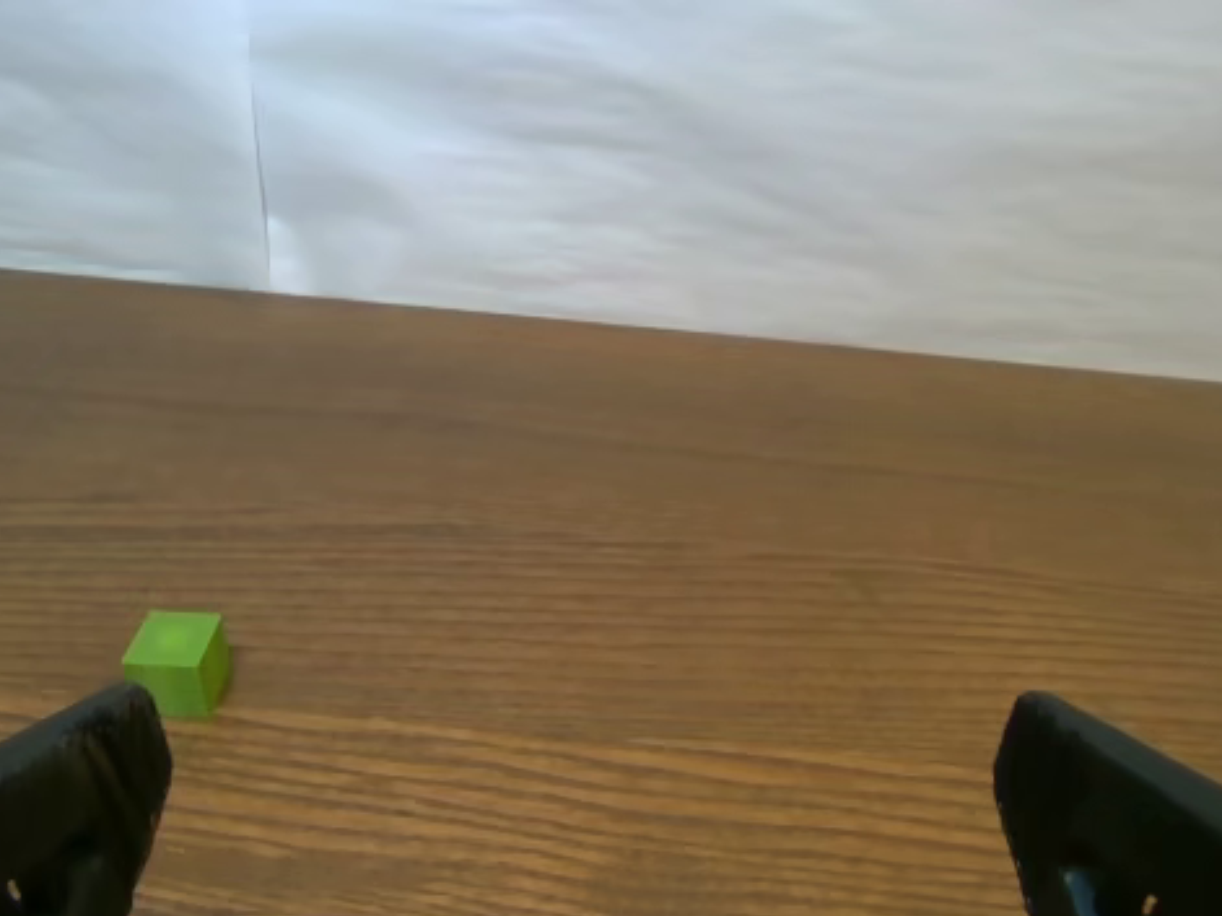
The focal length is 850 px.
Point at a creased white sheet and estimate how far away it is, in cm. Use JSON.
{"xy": [1, 133], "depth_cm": 57.5}
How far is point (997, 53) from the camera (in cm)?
53.3
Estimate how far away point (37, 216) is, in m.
0.608
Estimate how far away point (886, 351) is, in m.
0.647
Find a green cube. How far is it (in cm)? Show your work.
Pixel: (175, 662)
Edge pixels: (176, 613), (176, 714)
Span in the image = 714 - 613 = 101 px
Physical span ≈ 3.6 cm
Depth = focal length · physical span / span in the image = 850 · 3.6 / 101 = 30.3 cm
